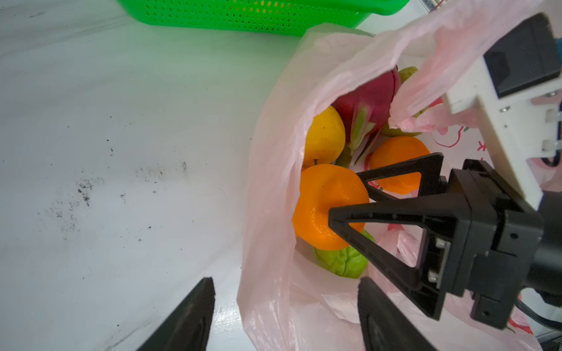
depth from camera for pixel (476, 197)
A) 111 mm
B) 65 mm
A) 111 mm
how far away is the orange @ (318, 214) from the camera in this shot
A) 1365 mm
B) 694 mm
C) 352 mm
D) 179 mm
D) 179 mm
I'd like to know which is nearer the camera: pixel (66, 120) or pixel (412, 216).
A) pixel (66, 120)
B) pixel (412, 216)
B) pixel (412, 216)
